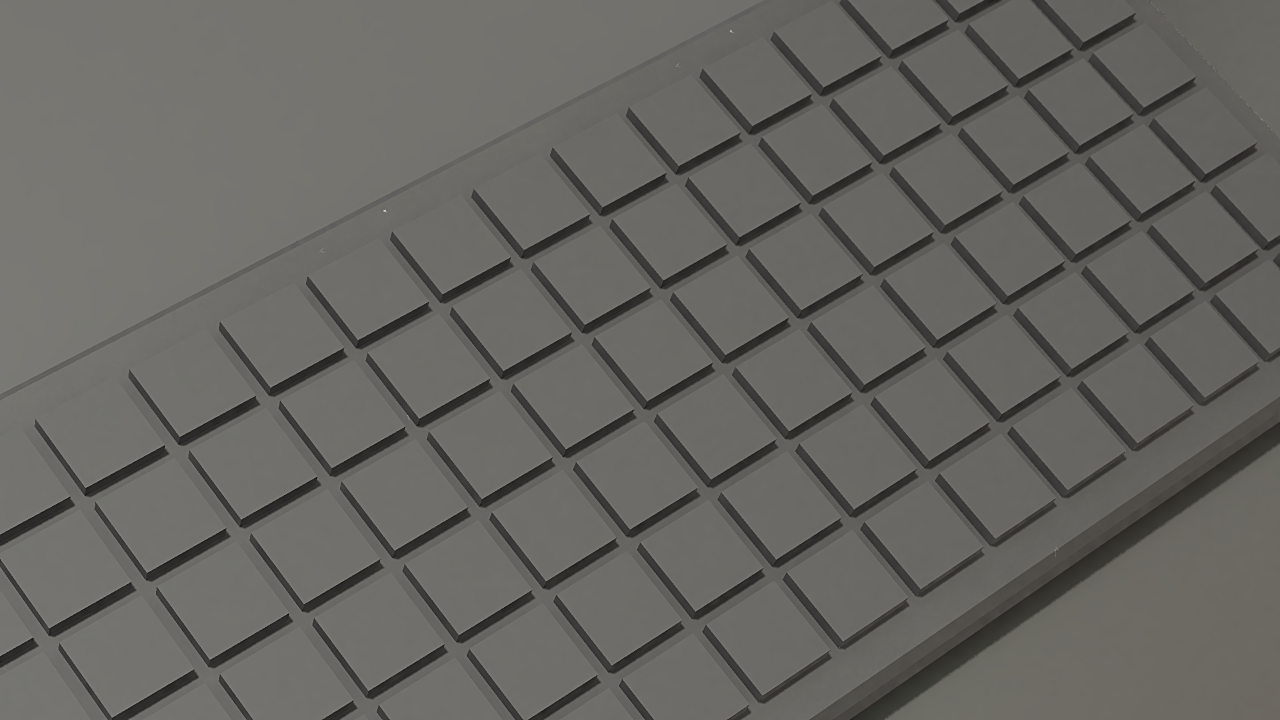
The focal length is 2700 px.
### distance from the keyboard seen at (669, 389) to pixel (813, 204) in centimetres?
around 5.5cm

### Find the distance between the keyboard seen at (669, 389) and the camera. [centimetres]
around 49.7cm

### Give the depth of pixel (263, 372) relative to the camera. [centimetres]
around 48.0cm

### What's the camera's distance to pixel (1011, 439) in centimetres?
around 51.0cm

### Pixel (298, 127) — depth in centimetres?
around 52.9cm

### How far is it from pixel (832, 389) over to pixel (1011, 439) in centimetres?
around 3.6cm

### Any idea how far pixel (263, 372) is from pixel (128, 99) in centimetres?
around 7.6cm

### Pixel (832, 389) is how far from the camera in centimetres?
around 50.4cm

